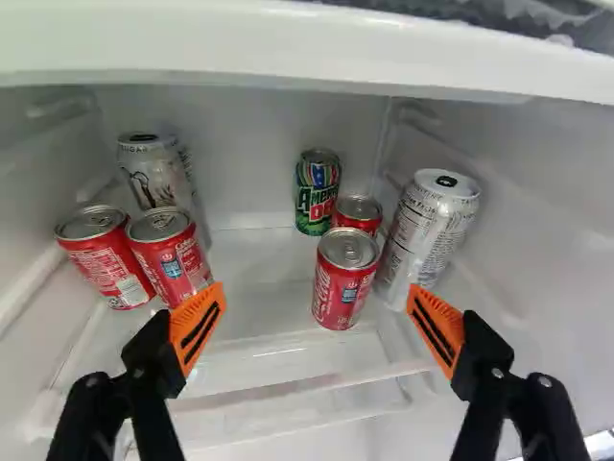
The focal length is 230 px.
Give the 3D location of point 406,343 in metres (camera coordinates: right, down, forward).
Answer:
(0.111, 0.126, 0.284)

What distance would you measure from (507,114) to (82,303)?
0.429 metres

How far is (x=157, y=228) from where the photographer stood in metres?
0.207

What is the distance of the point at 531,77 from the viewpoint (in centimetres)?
7.7

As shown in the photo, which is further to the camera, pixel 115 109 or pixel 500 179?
pixel 115 109

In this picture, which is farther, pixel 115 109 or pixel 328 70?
pixel 115 109

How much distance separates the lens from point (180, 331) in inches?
4.79

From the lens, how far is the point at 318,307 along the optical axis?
0.237 metres

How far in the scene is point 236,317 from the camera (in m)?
0.283

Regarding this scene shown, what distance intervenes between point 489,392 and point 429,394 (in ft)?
0.889

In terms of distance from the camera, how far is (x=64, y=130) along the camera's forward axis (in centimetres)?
21.4

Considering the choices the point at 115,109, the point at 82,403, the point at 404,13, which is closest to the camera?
the point at 404,13

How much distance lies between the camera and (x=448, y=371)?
12.5cm

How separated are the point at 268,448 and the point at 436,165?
1.358 feet

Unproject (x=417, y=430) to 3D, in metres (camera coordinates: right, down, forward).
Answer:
(0.149, 0.278, 0.334)

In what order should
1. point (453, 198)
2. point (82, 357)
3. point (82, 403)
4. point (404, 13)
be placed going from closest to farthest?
1. point (404, 13)
2. point (82, 403)
3. point (453, 198)
4. point (82, 357)

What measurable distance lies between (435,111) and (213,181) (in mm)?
309

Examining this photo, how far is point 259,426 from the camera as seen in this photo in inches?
12.40

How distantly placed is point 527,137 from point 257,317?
1.037ft

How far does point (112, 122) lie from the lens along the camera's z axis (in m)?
0.271

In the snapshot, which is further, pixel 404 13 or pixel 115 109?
pixel 115 109

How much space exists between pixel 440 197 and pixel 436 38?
0.140 meters

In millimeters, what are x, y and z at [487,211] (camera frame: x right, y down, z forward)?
(152, -27, 202)
